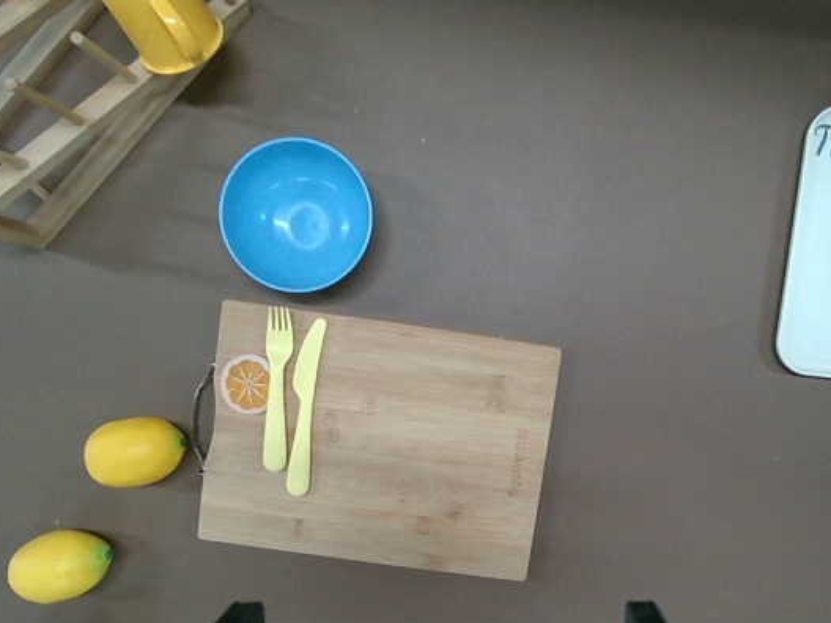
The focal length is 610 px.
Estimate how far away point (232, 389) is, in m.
0.583
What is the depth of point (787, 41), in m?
0.586
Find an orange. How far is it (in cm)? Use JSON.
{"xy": [247, 373], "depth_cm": 58.2}
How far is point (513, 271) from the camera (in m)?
0.599
